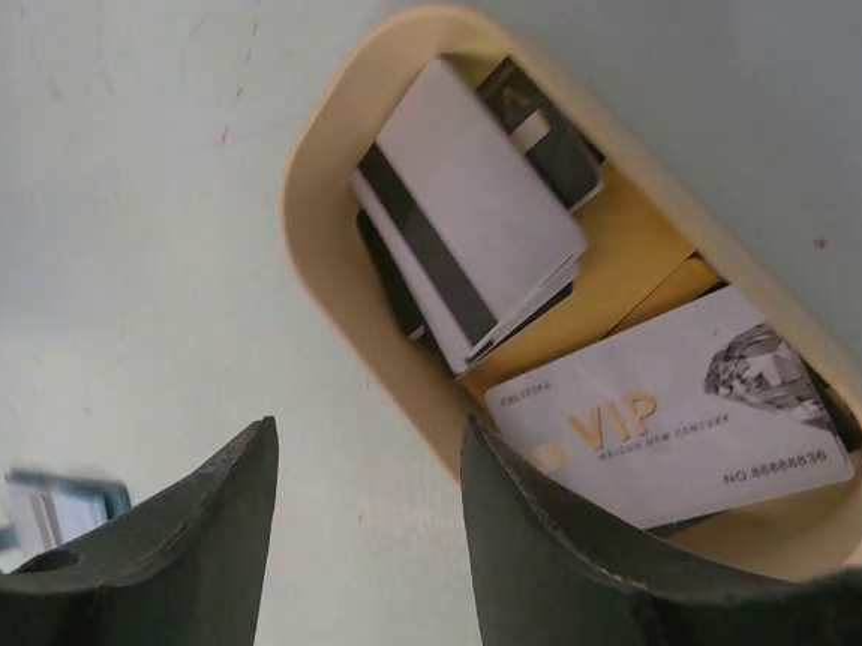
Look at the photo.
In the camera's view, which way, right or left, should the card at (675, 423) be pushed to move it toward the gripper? left
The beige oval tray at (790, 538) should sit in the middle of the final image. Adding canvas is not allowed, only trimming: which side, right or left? left
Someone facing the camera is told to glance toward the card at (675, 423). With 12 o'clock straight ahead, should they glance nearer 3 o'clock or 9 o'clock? 9 o'clock
